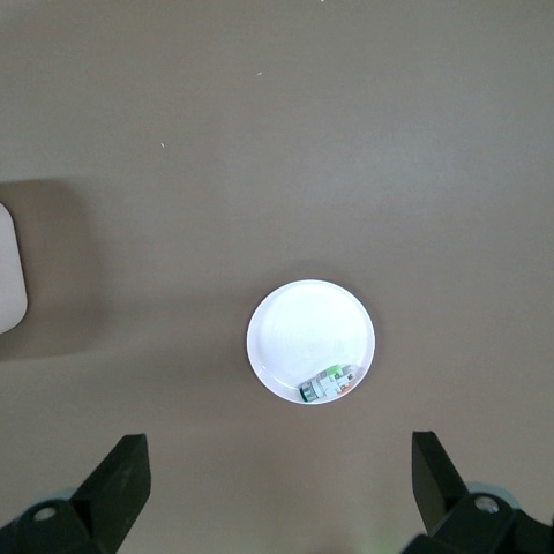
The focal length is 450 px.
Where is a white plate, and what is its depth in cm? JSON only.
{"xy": [297, 324], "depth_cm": 65.1}
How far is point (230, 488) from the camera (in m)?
0.691
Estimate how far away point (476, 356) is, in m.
0.663
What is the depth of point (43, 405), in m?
0.674
